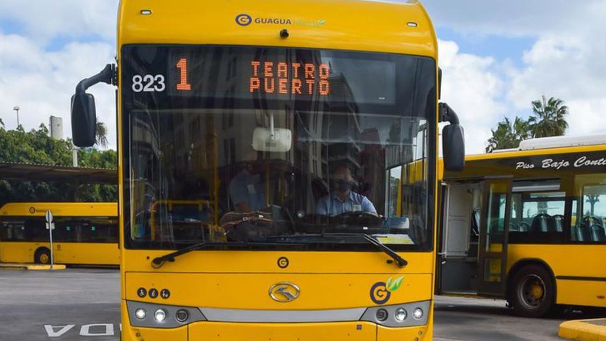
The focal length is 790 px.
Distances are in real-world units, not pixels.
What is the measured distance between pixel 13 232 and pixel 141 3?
32.0 m

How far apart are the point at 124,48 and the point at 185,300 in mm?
2112

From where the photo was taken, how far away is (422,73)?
6.69m

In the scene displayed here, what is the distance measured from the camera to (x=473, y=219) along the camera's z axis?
14.1m

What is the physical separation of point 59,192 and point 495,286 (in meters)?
36.6

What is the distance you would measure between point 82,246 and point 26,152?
16039 millimetres

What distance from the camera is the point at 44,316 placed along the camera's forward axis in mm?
13650

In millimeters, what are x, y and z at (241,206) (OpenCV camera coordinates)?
(-491, 288, 6318)

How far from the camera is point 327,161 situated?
21.0ft

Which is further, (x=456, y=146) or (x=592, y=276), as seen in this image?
(x=592, y=276)

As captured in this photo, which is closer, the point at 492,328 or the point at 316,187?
the point at 316,187

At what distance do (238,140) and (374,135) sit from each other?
3.66 feet

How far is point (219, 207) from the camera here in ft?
20.7

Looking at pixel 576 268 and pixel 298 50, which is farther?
pixel 576 268

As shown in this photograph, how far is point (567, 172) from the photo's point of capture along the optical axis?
1263cm

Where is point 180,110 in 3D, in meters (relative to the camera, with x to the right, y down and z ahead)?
(-0.99, -0.48, 6.40)

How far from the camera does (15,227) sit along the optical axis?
3625 cm

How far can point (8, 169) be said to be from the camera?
32947 millimetres

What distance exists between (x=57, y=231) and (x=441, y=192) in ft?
82.6

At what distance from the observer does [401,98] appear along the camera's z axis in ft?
21.5

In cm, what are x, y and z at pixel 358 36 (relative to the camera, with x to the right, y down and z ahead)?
(47, -113, 664)
